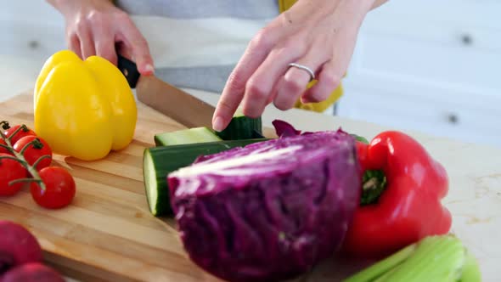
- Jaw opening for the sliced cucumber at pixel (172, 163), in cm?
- From the image, the width of the sliced cucumber at pixel (172, 163) is estimated at 5.1 cm.
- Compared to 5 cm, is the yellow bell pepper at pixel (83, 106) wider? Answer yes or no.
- yes
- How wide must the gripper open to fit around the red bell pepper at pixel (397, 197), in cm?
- To fit around the red bell pepper at pixel (397, 197), the fingers should spread 8.4 cm.
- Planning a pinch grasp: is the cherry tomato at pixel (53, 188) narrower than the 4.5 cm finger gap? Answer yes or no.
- yes
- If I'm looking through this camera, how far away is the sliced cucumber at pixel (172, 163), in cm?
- The estimated depth of the sliced cucumber at pixel (172, 163) from the camera is 62.0 cm.
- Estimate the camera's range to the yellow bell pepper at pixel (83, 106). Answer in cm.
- The yellow bell pepper at pixel (83, 106) lies at roughly 68.0 cm from the camera.
